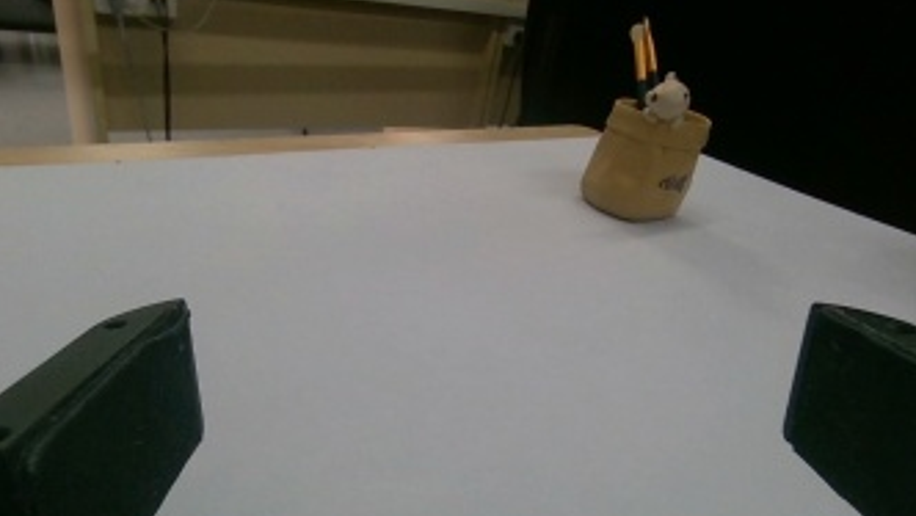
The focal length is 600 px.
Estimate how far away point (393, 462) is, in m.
0.212
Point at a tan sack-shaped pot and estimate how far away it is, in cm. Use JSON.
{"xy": [638, 172], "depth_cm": 43.6}
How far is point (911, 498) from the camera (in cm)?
7.1
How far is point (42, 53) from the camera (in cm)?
330.1
